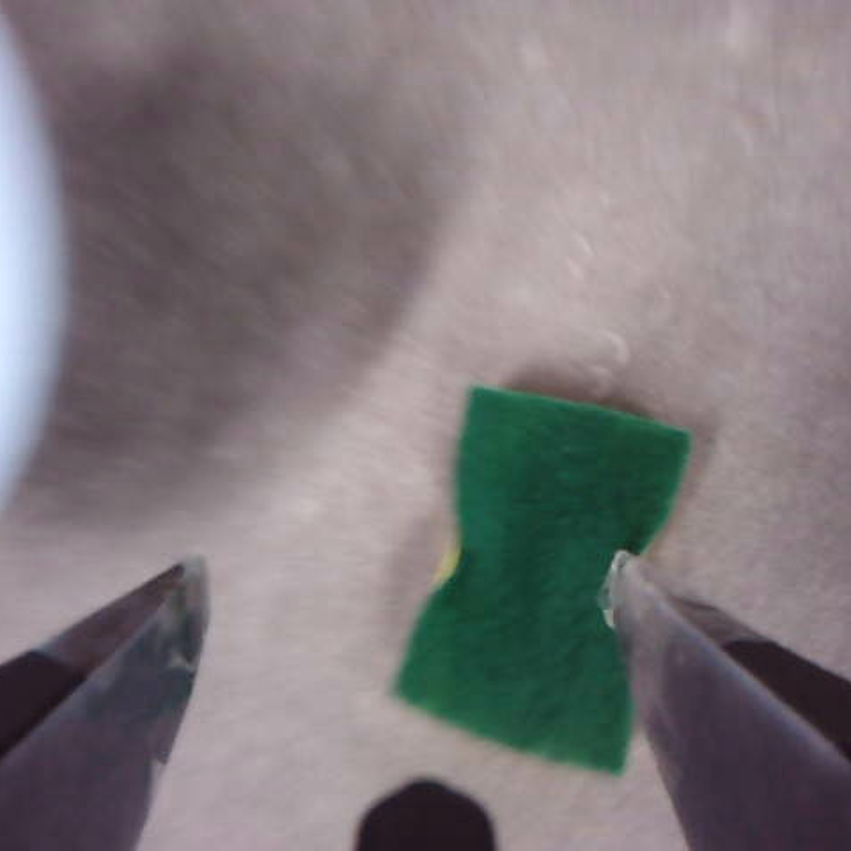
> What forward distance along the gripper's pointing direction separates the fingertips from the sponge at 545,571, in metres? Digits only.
0.086
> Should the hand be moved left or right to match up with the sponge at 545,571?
right
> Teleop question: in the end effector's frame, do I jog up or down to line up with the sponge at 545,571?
down
